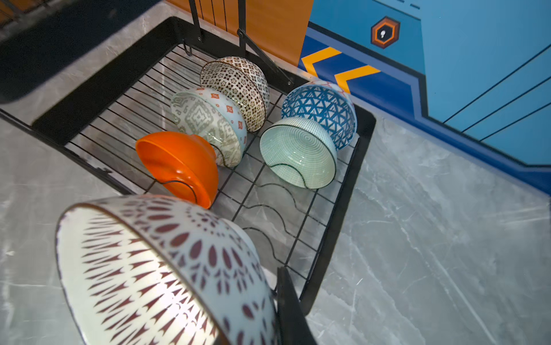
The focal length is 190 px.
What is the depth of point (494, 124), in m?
0.34
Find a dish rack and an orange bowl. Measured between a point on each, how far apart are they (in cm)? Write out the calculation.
Dish rack: pixel (117, 108), depth ≈ 35.0 cm
Orange bowl: pixel (176, 156), depth ≈ 20.4 cm
Gap in the image plane ≈ 19.8 cm
Depth gap = 35.0 − 20.4 = 14.6 cm
Total distance = √(gap in the image plane² + depth gap²) = √(19.8² + 14.6²) = 24.6 cm
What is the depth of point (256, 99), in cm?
26.3
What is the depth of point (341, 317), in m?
0.26
